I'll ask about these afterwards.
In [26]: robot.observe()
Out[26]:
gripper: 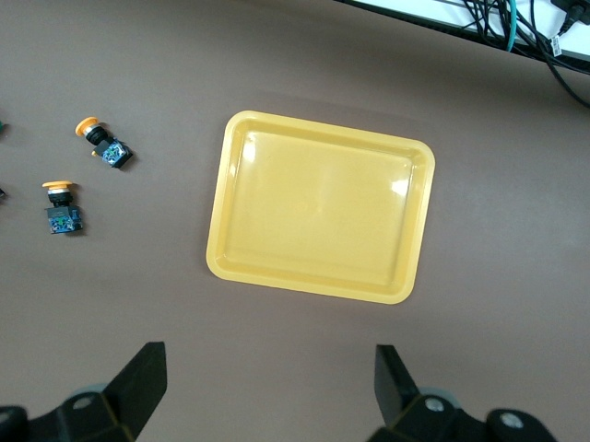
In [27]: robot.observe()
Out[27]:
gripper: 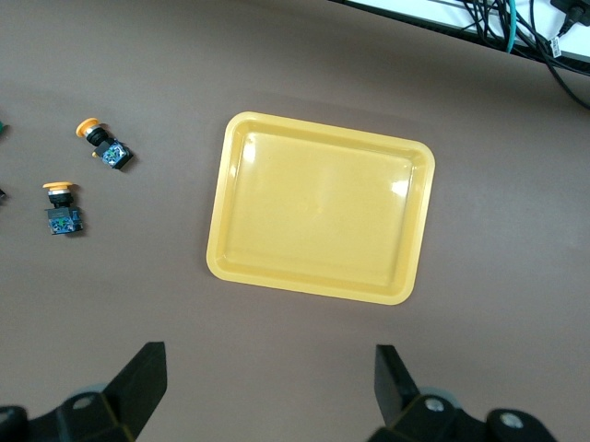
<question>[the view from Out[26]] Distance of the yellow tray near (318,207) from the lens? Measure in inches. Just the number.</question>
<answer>23.1</answer>
